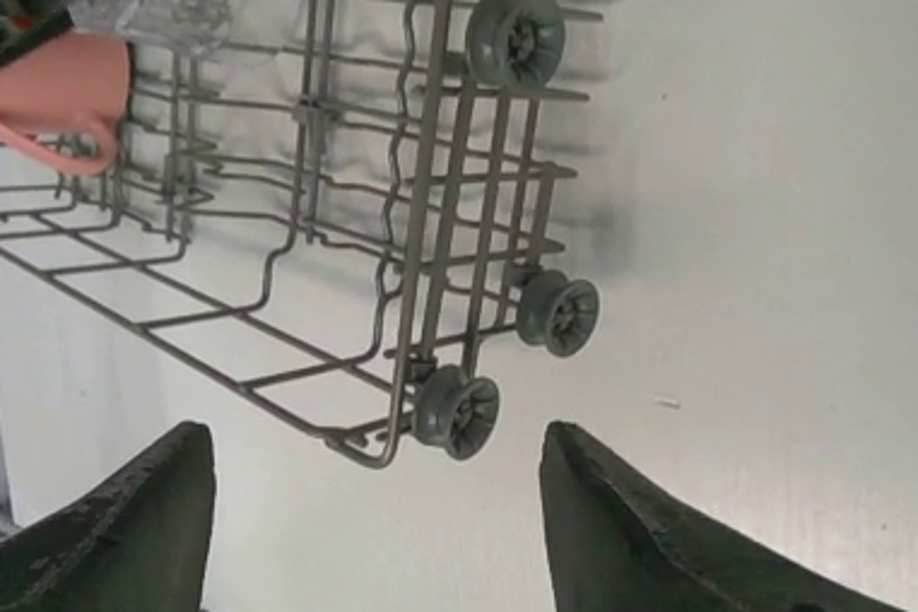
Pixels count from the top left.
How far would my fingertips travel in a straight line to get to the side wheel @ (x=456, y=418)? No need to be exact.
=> Close to 0.17 m.
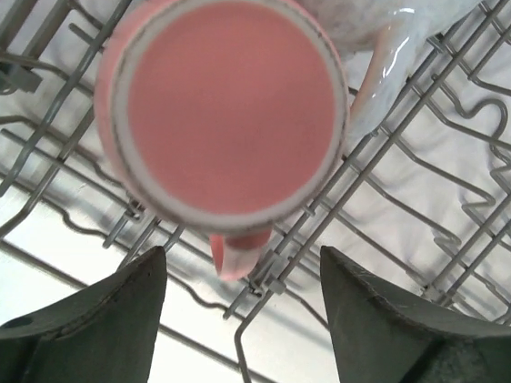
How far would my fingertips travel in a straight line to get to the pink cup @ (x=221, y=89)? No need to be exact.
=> Close to 0.08 m.
